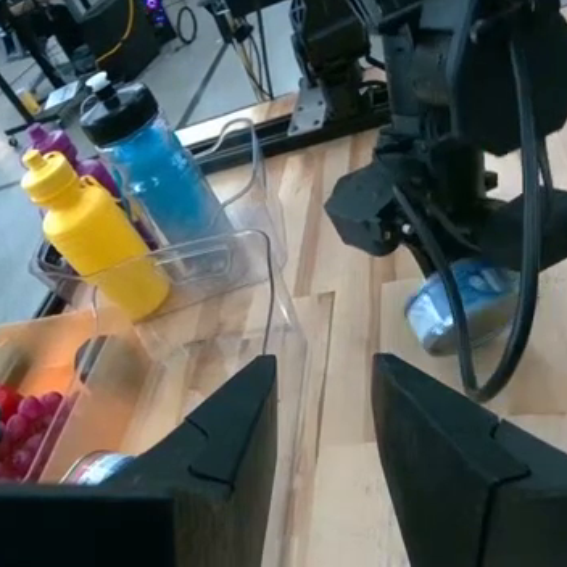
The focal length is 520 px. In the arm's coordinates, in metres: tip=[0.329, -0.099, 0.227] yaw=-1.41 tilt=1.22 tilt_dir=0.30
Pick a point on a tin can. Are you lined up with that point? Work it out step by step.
Tin can: at (488, 284)
Going straight down, the gripper lands: below the picture
Error right in the picture ≈ 0.063 m
Error up in the picture ≈ 0.171 m
Picture right, in the arm's axes = (cos(yaw), sin(yaw)) = (cos(-1.41), sin(-1.41)) = (0.160, -0.987)
Picture up, in the arm's axes = (-sin(yaw), cos(yaw)) = (0.987, 0.160)
Move = error right · picture right + error up · picture up = 0.063 · (0.160, -0.987) + 0.171 · (0.987, 0.160) = (0.179, -0.035) m
Target = tip + move = (0.329, -0.099) + (0.179, -0.035) = (0.508, -0.134) m
Length of the move = √(0.179² + (-0.035)²) = 0.182 m
Lined up (within 0.02 m)? 0.182 ≥ 0.02, so no
